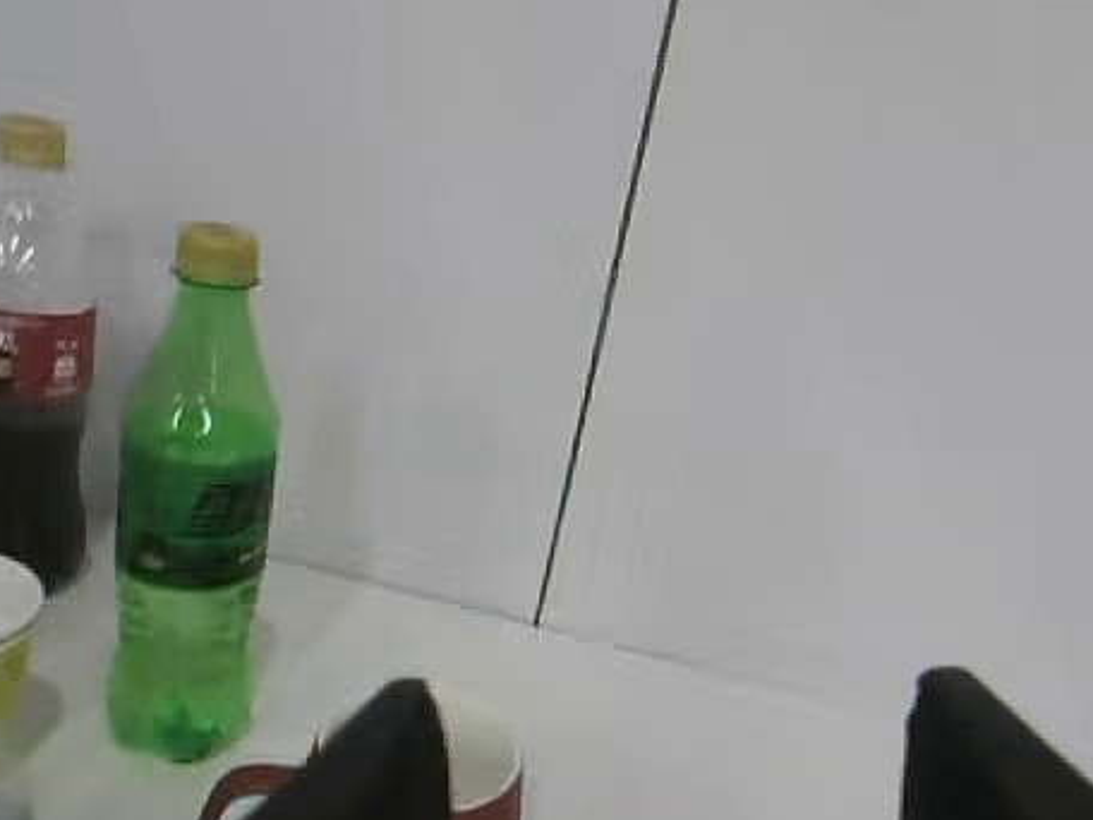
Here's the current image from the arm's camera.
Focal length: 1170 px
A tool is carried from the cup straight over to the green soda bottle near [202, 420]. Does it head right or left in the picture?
left
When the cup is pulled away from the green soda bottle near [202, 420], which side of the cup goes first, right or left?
right
